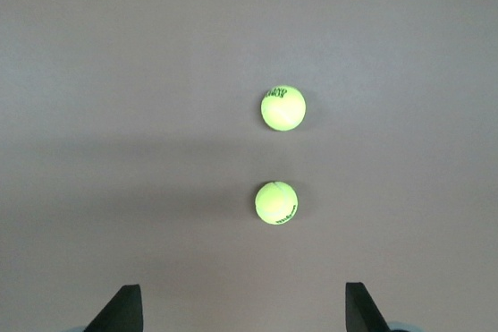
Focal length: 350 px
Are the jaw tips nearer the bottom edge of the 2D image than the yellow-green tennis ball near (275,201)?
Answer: Yes.
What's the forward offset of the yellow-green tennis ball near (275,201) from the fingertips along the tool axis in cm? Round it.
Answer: 36 cm.
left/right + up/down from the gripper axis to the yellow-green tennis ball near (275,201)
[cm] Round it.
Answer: Shift 3 cm to the right and 4 cm down.
